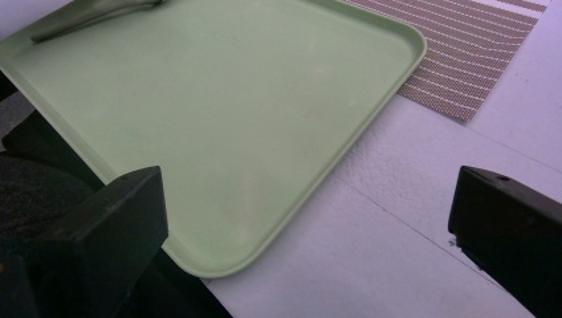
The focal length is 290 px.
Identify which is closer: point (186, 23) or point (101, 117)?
point (101, 117)

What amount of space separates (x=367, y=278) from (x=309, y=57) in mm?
192

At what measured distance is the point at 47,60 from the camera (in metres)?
0.308

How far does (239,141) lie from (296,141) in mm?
45

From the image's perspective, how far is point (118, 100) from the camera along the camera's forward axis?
0.265 m

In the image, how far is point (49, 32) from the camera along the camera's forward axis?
1.093 feet

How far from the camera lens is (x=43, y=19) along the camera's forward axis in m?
0.334

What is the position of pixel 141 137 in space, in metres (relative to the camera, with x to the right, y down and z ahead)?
(-0.116, -0.018, 0.239)

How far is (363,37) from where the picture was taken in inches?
10.63

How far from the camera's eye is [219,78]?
265 millimetres

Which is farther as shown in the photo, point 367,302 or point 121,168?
point 121,168

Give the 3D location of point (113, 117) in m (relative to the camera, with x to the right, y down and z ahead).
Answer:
(-0.148, -0.037, 0.255)

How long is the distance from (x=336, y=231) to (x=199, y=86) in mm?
175

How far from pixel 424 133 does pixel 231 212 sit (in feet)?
0.500

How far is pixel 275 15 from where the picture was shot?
305 millimetres

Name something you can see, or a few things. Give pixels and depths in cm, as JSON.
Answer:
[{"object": "fork", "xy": [85, 16], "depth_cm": 34.5}]

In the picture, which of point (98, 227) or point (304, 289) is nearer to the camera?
point (98, 227)

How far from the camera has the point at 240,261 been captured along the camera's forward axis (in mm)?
176
